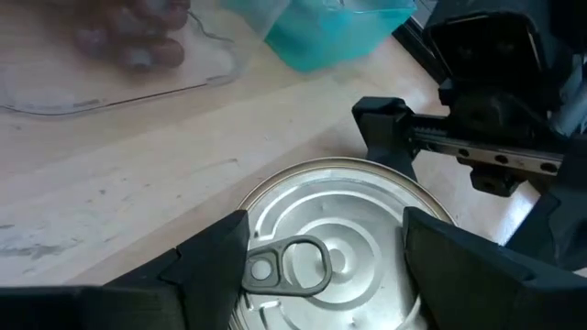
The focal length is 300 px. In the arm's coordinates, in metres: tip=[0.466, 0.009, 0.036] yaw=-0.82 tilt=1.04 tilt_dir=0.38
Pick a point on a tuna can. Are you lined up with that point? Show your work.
Tuna can: at (335, 200)
Spot straight below the gripper: (318, 223)
Gap right in the picture: about 0.005 m
Gap up in the picture: about 0.009 m
Picture right, in the arm's axes = (cos(yaw), sin(yaw)) = (cos(-0.82), sin(-0.82)) = (0.682, -0.731)
Picture up, in the arm's axes = (-sin(yaw), cos(yaw)) = (0.731, 0.682)
Move = gap right * picture right + gap up * picture up = 0.005 * (0.682, -0.731) + 0.009 * (0.731, 0.682) = (0.010, 0.002) m
Goal = tip + move = (0.466, 0.009) + (0.010, 0.002) = (0.476, 0.011) m
Distance to move = sqrt(0.010^2 + 0.002^2) = 0.010 m
Lined up (within 0.02 m)? 0.010 < 0.02, so yes
